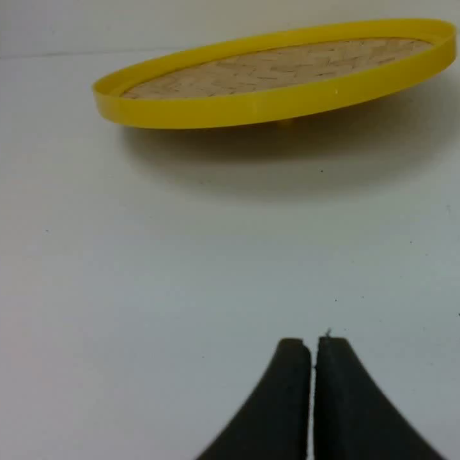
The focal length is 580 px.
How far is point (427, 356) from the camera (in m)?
0.284
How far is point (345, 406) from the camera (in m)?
0.087
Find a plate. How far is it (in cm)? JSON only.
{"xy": [282, 75], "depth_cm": 48.3}
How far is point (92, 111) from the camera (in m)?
0.484
